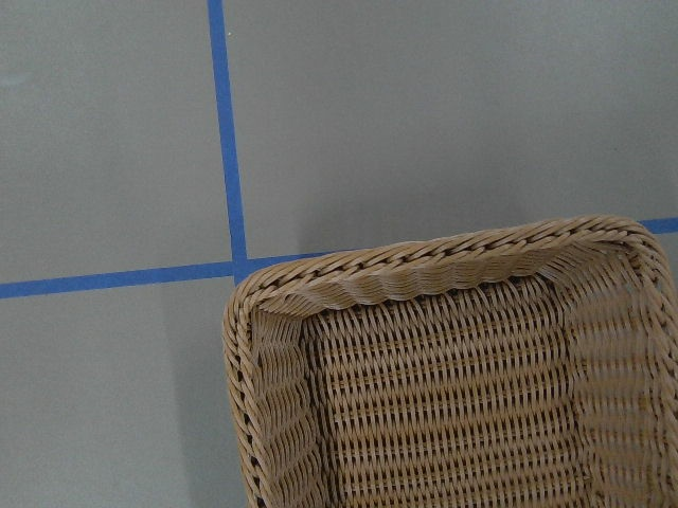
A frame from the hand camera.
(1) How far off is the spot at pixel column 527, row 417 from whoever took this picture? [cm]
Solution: 31.8
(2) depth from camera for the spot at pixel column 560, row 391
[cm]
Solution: 31.8
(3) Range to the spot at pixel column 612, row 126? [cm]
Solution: 33.6
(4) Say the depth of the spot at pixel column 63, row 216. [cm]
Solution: 33.5
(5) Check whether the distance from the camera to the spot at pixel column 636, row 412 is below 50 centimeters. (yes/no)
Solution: Yes.
